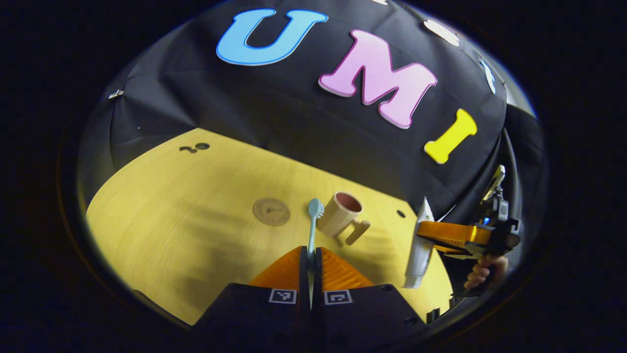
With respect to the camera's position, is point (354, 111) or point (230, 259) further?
point (354, 111)

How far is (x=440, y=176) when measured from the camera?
0.593m

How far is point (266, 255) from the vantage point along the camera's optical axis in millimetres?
255

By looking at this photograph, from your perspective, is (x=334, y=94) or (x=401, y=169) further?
(x=401, y=169)

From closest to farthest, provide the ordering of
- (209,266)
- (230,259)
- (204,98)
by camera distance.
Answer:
(209,266)
(230,259)
(204,98)

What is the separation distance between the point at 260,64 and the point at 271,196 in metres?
0.447

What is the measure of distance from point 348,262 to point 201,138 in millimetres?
679

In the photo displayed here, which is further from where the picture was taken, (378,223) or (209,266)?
(378,223)

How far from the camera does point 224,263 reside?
0.201 meters

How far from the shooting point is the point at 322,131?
1.639 feet

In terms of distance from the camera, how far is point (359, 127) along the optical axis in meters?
0.477

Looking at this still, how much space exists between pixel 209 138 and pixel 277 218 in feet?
1.508

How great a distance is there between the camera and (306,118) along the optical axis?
1.541 feet

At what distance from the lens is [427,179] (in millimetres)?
610

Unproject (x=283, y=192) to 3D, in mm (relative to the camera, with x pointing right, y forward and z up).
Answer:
(-83, 439, -43)

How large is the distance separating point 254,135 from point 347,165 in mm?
374

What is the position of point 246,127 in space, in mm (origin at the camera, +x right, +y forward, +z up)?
(-245, 510, 219)

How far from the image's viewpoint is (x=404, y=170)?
0.585 meters

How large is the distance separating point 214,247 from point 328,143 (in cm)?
48.4

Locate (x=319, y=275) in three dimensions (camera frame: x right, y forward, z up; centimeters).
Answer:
(0.4, 8.9, -7.4)

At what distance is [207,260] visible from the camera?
0.187m

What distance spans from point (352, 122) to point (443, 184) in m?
0.633

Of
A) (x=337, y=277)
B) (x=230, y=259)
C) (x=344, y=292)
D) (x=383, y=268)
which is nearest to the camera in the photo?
(x=344, y=292)
